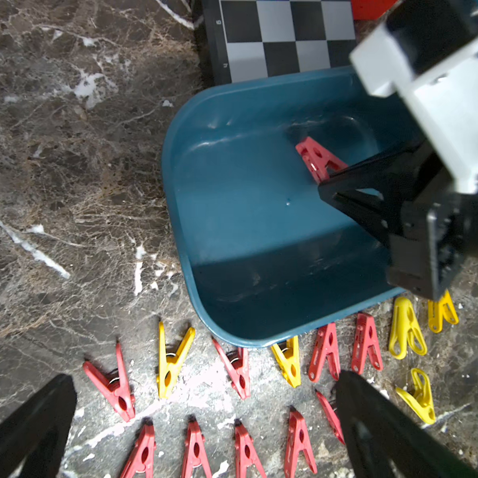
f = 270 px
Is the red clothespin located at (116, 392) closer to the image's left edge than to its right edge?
yes

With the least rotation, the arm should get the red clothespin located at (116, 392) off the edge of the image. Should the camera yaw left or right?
right

